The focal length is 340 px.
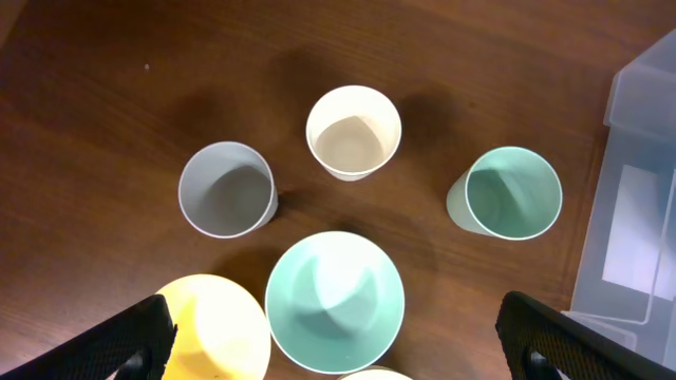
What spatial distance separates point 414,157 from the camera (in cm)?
36.5

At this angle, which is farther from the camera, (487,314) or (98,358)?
(487,314)

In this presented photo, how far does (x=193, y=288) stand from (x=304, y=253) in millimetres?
111

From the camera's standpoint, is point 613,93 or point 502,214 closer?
point 502,214

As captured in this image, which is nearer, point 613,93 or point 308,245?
point 308,245

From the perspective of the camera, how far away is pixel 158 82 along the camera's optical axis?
15.00 inches

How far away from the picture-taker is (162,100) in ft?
1.238

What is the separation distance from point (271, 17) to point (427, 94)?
7.83 inches

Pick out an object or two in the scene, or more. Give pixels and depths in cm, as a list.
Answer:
- teal bowl (335, 301): 33.9 cm

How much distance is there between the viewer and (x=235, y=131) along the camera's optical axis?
1.217 ft

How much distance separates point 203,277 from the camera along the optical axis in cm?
30.1

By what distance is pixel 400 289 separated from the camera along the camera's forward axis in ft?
0.978

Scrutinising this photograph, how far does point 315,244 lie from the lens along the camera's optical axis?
323 millimetres

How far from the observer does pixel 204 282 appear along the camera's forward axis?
313mm

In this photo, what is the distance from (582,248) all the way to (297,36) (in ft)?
1.251

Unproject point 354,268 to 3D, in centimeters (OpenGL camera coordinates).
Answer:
(1.5, -7.7, -34.2)

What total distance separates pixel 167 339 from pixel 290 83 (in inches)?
12.92

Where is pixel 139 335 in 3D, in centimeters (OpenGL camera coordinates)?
(-4.7, -3.4, -8.0)
